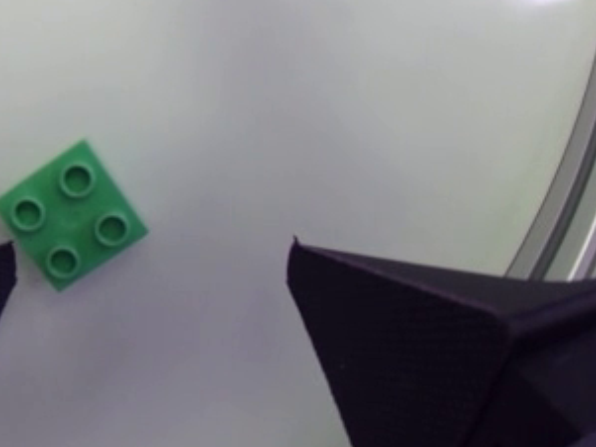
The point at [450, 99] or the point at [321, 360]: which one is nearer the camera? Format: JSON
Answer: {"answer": "point at [321, 360]"}
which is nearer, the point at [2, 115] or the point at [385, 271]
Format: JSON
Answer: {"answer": "point at [385, 271]"}
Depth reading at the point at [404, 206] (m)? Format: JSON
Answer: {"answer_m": 0.177}
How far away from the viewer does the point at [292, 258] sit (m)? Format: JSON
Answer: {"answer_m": 0.121}
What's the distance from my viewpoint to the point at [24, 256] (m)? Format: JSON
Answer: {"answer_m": 0.120}
